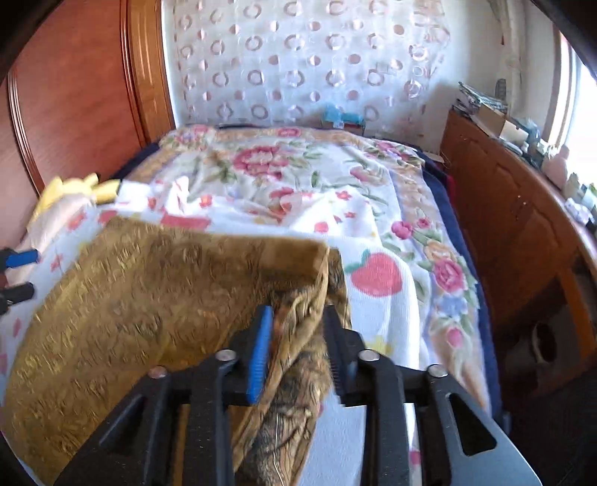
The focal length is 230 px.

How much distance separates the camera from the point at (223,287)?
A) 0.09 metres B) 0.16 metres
B
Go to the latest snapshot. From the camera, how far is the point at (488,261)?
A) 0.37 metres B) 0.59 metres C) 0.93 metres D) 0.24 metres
C
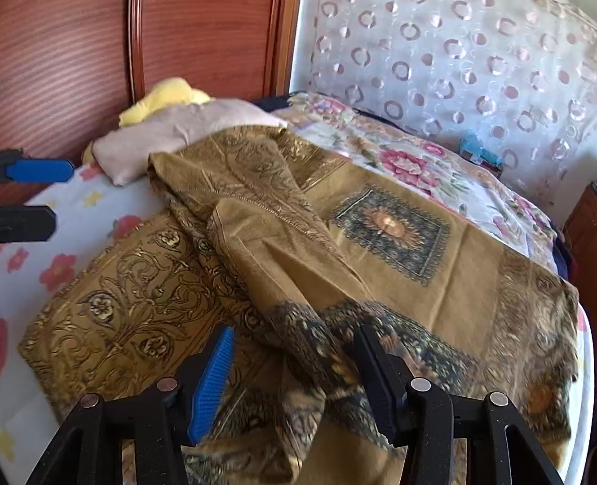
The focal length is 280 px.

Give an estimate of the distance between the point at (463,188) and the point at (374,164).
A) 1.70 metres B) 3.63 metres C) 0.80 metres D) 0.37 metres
D
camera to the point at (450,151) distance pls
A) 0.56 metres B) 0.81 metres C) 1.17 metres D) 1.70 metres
C
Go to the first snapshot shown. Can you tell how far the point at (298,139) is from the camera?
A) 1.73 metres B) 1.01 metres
B
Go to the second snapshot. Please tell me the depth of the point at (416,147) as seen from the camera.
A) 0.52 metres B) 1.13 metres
B
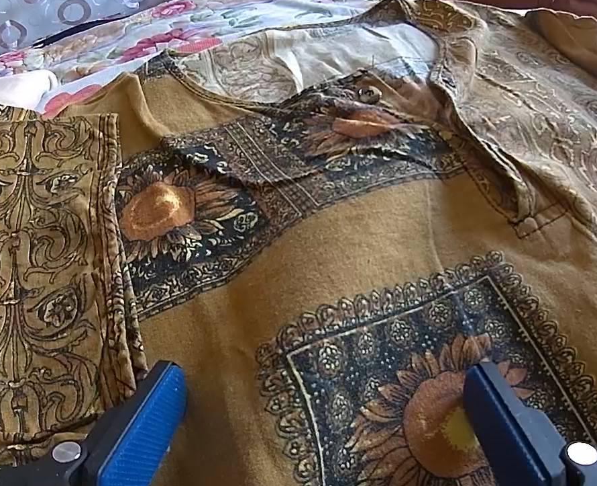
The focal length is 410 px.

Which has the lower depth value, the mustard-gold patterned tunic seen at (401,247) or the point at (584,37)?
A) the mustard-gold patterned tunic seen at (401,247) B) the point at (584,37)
A
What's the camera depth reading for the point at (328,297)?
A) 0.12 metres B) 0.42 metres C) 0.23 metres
A
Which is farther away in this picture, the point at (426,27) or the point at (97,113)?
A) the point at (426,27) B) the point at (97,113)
A
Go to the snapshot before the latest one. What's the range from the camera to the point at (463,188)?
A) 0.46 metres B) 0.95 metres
B
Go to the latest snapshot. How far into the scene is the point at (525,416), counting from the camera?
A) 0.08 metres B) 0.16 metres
A
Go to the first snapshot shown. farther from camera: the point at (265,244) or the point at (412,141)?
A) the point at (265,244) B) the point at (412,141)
B
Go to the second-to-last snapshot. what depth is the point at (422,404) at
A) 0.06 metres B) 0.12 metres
A
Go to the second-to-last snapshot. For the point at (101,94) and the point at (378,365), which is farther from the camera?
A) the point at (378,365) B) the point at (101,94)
B
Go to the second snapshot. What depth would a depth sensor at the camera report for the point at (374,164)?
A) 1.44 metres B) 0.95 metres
B
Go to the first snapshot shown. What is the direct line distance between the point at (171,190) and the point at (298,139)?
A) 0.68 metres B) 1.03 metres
A
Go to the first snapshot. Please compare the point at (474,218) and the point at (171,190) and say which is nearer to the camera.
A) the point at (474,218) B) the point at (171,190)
B
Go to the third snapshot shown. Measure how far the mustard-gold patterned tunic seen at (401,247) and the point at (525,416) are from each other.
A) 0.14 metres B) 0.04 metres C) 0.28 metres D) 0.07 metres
D
